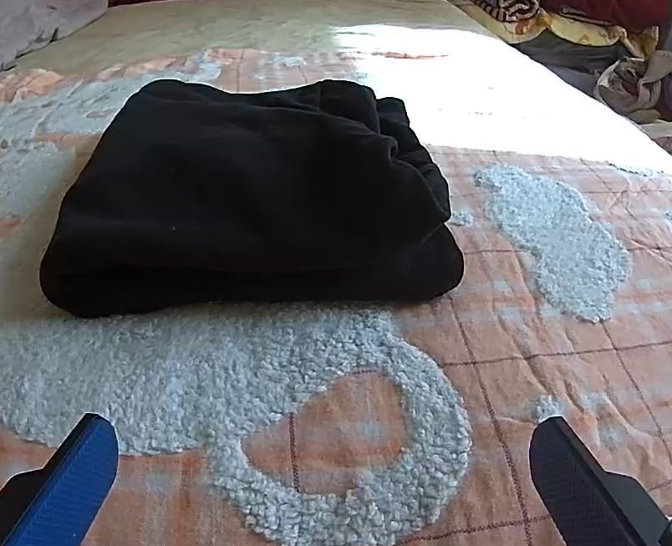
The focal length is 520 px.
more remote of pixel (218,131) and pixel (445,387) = Pixel (218,131).
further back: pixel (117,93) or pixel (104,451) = Pixel (117,93).
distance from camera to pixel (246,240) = 22 cm.
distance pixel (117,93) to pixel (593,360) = 56 cm.
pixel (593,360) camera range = 22 cm.
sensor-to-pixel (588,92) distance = 141 cm.
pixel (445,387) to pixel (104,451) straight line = 14 cm.
